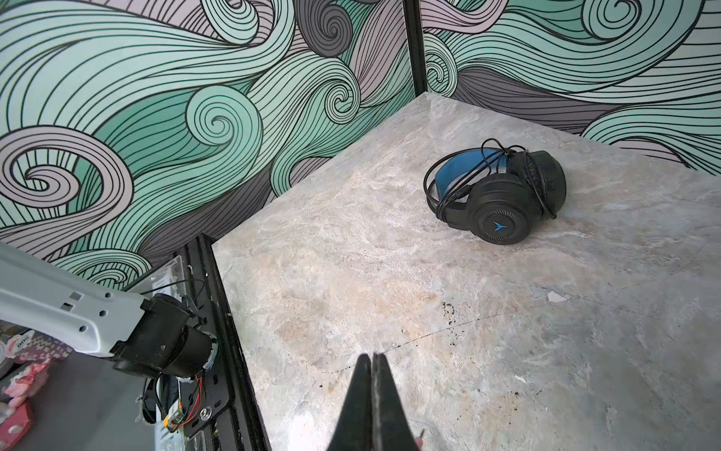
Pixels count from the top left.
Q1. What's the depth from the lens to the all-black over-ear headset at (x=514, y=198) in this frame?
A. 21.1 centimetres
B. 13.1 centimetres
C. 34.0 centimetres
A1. C.

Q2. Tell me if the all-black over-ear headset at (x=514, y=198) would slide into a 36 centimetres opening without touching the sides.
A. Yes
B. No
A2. A.

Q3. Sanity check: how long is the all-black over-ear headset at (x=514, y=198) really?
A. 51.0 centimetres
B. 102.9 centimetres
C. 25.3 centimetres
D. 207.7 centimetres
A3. C.

